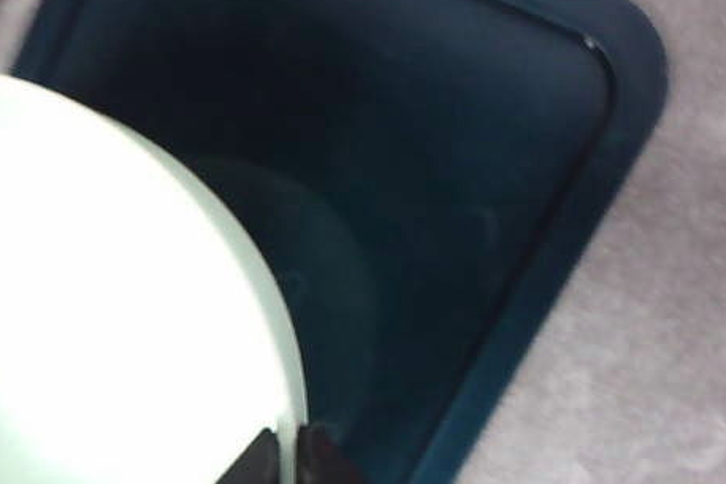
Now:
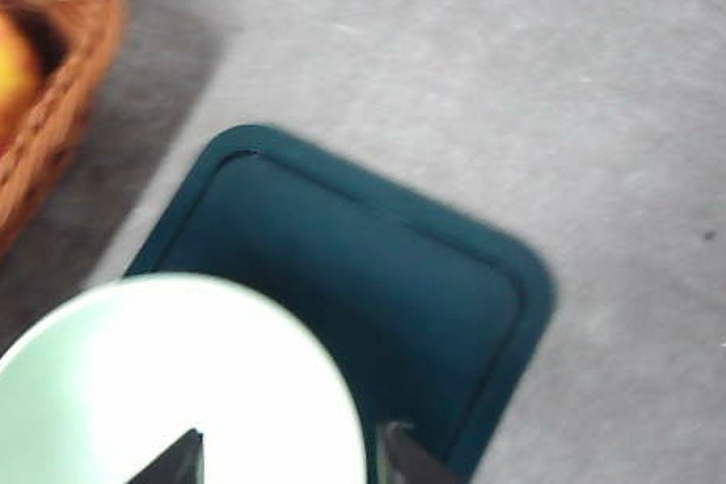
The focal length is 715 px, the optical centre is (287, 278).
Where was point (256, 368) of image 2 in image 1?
[177, 240]
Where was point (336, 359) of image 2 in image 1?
[317, 202]
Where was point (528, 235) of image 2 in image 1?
out of view
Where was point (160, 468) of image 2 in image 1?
on the gripper
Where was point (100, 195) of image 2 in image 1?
out of view
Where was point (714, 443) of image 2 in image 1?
out of view
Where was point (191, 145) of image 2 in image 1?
out of view
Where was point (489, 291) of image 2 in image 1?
[558, 81]
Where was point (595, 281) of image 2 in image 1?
out of view
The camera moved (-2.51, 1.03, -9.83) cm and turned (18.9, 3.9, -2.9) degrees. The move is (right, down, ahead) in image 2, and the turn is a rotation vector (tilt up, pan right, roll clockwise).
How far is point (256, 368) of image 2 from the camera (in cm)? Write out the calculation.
In image 1: (177, 240)
Lens distortion: small
With the camera's turn undone = (177, 240) rotated by (-18.9, -3.9, 2.9) degrees = (117, 475)
Disparity in x = 117 - 256 = -139 px
Pixels from centre = 117 - 287 = -170 px
Depth = (focal length * move right - pixels from centre * move ahead) / disparity = (715 * (-2.51) - (-170) * (-9.83)) / (-139) = (-1794.65 - 1671.1) / (-139) = -3465.75 / (-139) = 24.9 cm
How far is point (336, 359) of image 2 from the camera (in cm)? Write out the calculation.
In image 1: (317, 202)
Lens distortion: small
With the camera's turn undone = (317, 202) rotated by (-18.9, -3.9, 2.9) degrees = (266, 441)
Disparity in y = 441 - 359 = 82 px
Pixels from centre = 441 - 278 = 163 px
Depth = (focal length * move down - pixels from centre * move ahead) / disparity = (715 * 1.03 - 163 * (-9.83)) / 82 = (736.45 - (-1602.29)) / 82 = 2338.74 / 82 = 28.5 cm
